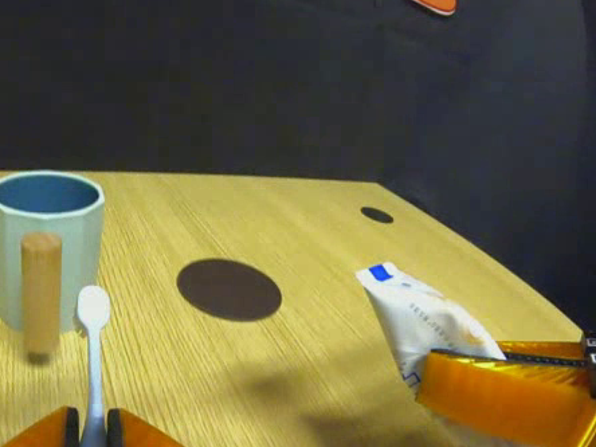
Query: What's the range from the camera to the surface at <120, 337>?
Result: 28.1 cm
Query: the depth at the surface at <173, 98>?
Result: 53.3 cm
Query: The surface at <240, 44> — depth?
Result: 54.0 cm
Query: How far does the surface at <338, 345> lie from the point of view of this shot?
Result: 36.0 cm
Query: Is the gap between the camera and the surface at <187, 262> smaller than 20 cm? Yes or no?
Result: no
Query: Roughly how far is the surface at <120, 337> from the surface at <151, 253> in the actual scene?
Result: 13.6 cm
